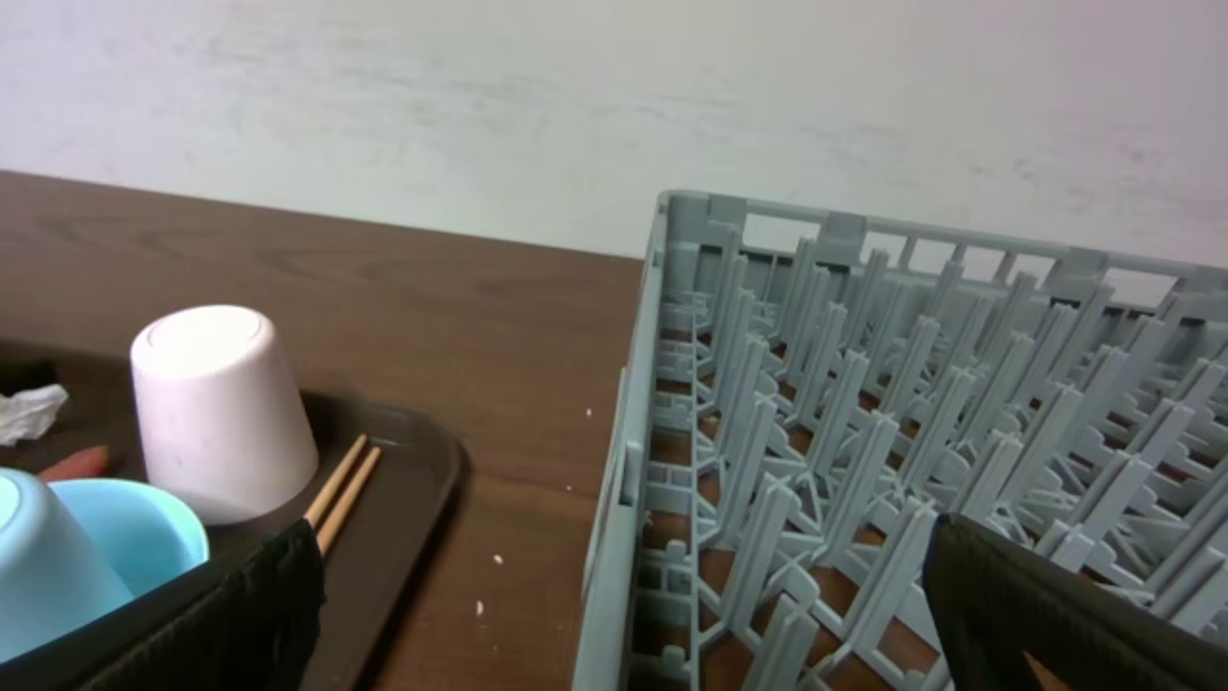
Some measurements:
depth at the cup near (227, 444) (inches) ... 10.7
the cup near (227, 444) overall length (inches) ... 4.0
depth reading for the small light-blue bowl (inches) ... 9.5
